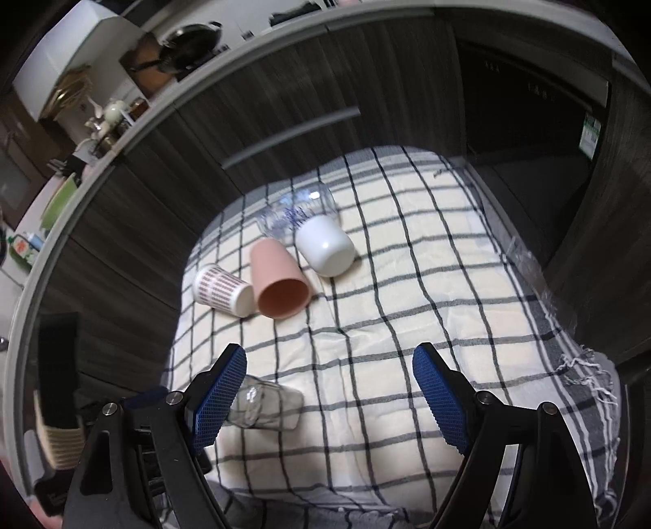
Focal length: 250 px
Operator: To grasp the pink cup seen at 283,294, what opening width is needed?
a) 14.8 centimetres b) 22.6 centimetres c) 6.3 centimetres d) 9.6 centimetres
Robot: c
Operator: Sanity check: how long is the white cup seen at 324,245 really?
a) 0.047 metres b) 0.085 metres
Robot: b
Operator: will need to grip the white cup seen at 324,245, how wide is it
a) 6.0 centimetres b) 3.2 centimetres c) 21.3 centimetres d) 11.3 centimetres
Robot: a
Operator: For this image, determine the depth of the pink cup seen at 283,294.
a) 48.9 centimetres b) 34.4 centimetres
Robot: b
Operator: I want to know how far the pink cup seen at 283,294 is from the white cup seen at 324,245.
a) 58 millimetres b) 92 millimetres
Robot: b
